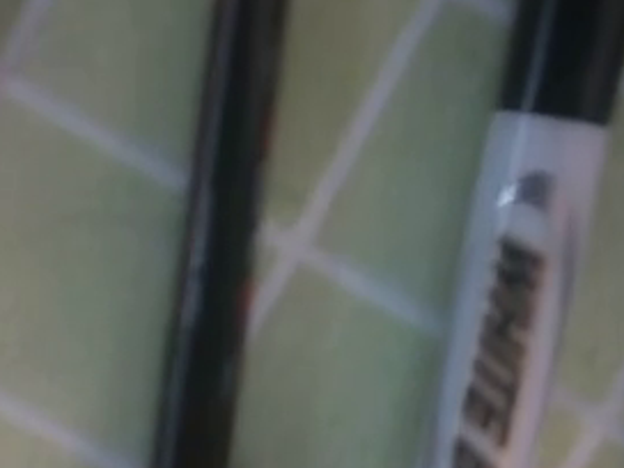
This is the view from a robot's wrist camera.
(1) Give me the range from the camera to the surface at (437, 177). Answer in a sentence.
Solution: Relative to the camera, the surface at (437, 177) sits at a depth of 187 mm.
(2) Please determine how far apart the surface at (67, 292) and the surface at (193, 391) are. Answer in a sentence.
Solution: The surface at (193, 391) lies at a distance from the surface at (67, 292) of about 25 mm.
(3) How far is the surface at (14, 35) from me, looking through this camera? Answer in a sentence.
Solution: The distance between the camera and the surface at (14, 35) comes out to 195 mm.
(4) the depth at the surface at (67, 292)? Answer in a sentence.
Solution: The z-distance from the camera to the surface at (67, 292) is 196 mm.
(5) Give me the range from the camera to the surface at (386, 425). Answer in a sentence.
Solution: The distance from the camera to the surface at (386, 425) is 190 mm.
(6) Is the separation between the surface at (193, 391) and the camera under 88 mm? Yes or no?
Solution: no
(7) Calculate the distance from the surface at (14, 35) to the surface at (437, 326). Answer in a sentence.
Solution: In the real scene, the surface at (14, 35) and the surface at (437, 326) are separated by 71 mm, point to point.
